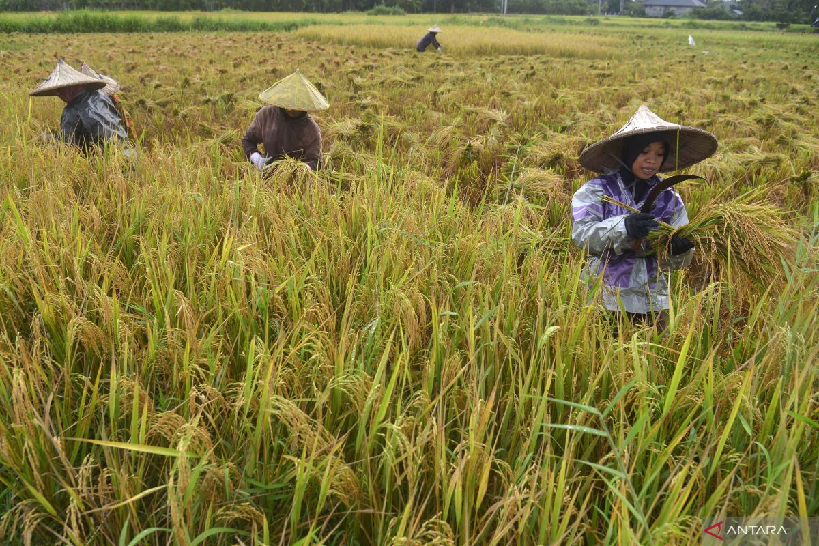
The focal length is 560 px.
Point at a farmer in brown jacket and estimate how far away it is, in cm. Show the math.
Position in the image: (286, 124)
Edge pixels: (263, 169), (306, 78)
Apparent size = √((306 - 263)² + (169 - 78)²) = 101 px
Actual size ≈ 58.7 cm
Depth = focal length × actual size / apparent size = 560 × 58.7 / 101 = 325.5 cm
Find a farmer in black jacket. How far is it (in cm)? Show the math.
Position in the image: (82, 108)
Edge pixels: (52, 71), (123, 142)
Apparent size = √((123 - 52)² + (142 - 71)²) = 100 px
Actual size ≈ 59.0 cm
Depth = focal length × actual size / apparent size = 560 × 59.0 / 100 = 330.4 cm
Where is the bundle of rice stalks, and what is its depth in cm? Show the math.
Position in the image: (736, 237)
Edge pixels: (605, 199), (795, 245)
Apparent size = √((795 - 605)² + (245 - 199)²) = 195 px
Actual size ≈ 57.9 cm
Depth = focal length × actual size / apparent size = 560 × 57.9 / 195 = 166.3 cm
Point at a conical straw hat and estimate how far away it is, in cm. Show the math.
Position in the image: (648, 123)
Edge pixels: (583, 150), (716, 138)
Apparent size = √((716 - 583)² + (150 - 138)²) = 134 px
Actual size ≈ 52.5 cm
Depth = focal length × actual size / apparent size = 560 × 52.5 / 134 = 219.4 cm
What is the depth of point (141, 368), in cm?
139.5
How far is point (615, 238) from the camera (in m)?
1.91
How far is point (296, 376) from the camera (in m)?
1.34
